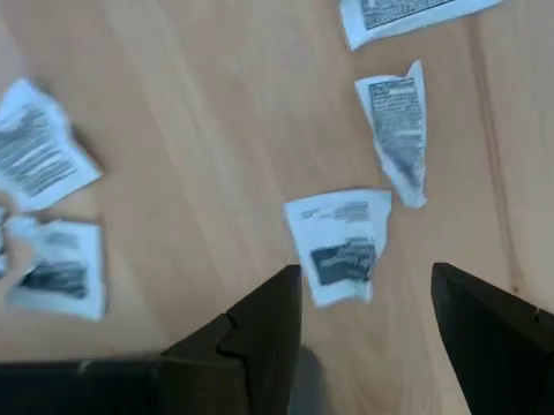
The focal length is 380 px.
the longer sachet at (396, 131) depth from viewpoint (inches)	6.4
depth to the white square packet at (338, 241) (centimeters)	18.1
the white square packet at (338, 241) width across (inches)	1.7
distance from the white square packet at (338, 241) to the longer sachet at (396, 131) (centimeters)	5.8
